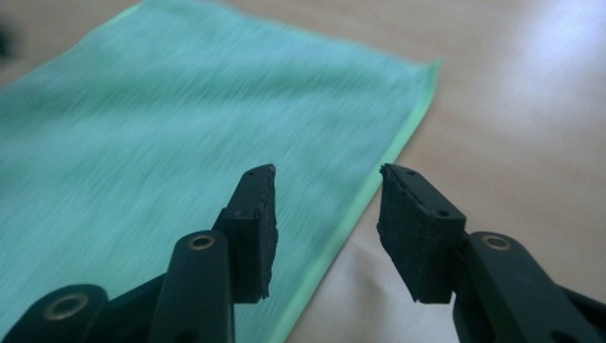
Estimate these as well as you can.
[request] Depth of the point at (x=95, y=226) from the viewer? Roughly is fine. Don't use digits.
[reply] six inches
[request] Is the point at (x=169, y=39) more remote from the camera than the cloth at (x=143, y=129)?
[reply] yes
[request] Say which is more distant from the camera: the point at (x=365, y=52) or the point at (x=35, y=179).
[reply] the point at (x=365, y=52)
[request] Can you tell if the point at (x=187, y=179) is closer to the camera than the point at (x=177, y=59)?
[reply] yes
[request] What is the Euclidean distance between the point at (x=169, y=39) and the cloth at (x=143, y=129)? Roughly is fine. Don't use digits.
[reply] three inches
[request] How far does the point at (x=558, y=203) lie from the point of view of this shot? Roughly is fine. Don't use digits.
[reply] five inches
